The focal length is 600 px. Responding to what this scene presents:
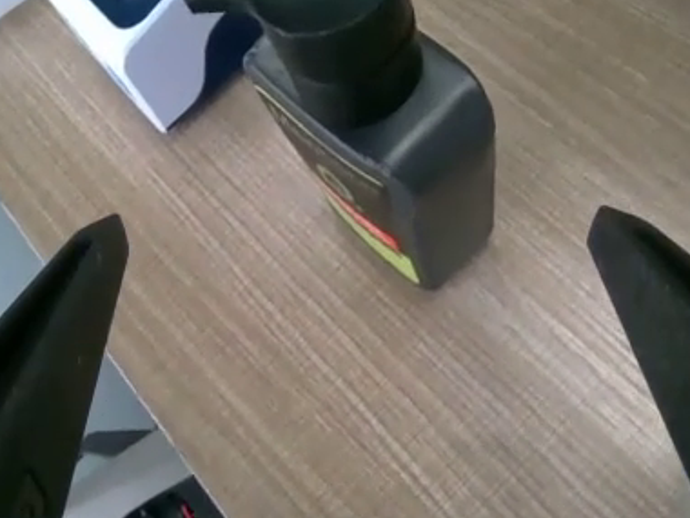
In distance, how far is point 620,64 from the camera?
0.810 ft

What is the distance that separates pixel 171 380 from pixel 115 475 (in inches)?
25.26

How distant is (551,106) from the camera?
0.25m

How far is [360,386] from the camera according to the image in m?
0.23

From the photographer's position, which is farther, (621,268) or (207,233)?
(207,233)

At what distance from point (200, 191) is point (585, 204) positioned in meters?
0.16

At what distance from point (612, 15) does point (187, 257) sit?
20.8cm

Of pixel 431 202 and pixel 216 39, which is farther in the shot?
pixel 216 39

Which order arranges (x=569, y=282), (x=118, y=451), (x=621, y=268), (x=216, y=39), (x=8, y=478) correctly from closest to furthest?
(x=8, y=478) → (x=621, y=268) → (x=569, y=282) → (x=216, y=39) → (x=118, y=451)

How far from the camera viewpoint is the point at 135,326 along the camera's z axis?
0.834 ft

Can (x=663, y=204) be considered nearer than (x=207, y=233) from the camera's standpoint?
Yes

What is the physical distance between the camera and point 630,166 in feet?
0.76

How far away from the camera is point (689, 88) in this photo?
0.24m

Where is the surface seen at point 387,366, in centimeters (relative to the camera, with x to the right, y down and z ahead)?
(1.6, 4.0, 22.6)

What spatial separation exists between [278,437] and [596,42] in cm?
20.6

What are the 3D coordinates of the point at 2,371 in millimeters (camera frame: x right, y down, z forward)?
(-49, 16, 82)

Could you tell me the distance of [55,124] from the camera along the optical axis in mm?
302

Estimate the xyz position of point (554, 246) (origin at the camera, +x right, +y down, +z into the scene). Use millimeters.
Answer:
(78, -5, 227)

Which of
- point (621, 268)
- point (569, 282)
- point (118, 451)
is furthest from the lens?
point (118, 451)

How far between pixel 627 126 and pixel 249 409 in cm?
18.4

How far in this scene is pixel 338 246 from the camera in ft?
0.81

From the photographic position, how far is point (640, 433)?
0.660 feet

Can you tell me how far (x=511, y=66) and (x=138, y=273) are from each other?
0.18 meters
